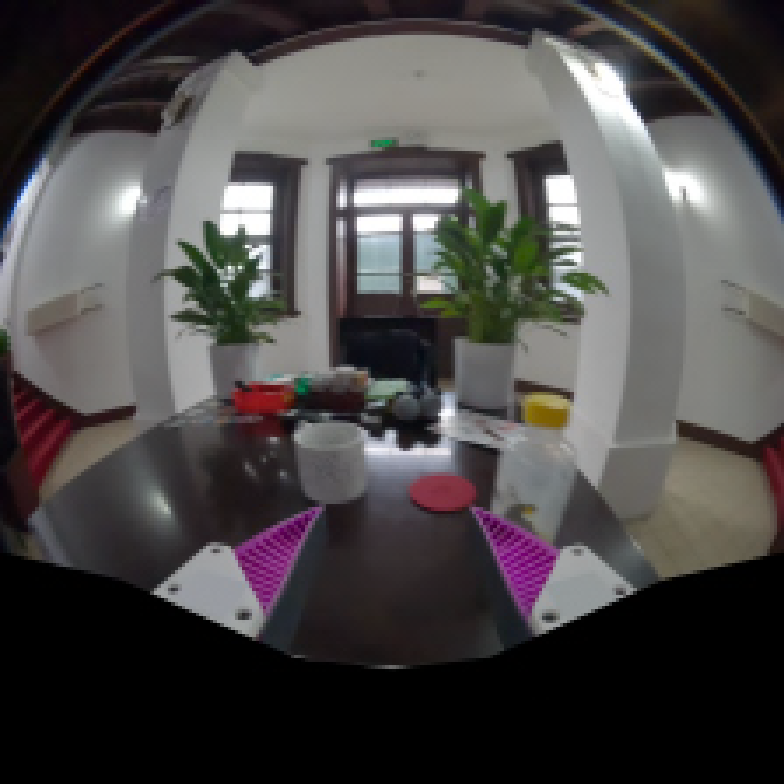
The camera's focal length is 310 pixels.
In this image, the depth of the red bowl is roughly 662 millimetres.
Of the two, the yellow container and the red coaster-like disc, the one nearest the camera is the yellow container.
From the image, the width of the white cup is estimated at 82 millimetres.
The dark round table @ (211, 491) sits 362 millimetres from the camera.
